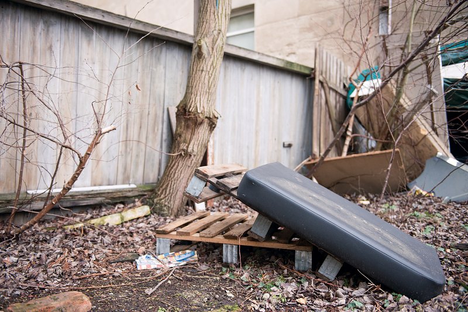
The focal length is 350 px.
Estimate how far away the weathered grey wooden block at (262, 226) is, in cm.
337.3
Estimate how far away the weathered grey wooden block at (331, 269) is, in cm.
310.4
